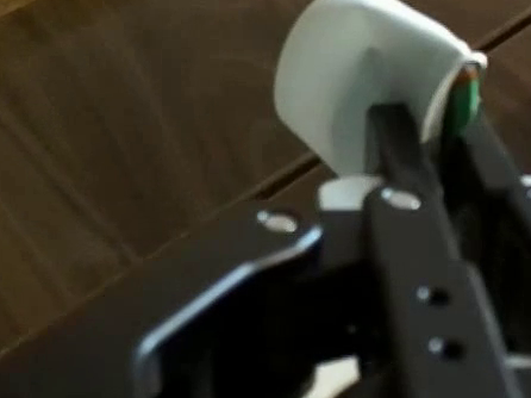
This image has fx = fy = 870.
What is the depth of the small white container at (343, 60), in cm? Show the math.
Real size ≈ 3.5 cm
Edges: (310, 149), (421, 13)
Size in pixels = √((421 - 310)² + (149 - 13)²) = 176 px
Distance = focal length × real size / size in pixels = 870 × 3.5 / 176 = 17.3 cm
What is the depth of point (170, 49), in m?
0.333
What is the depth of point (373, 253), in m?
0.111
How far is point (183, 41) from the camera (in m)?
0.335
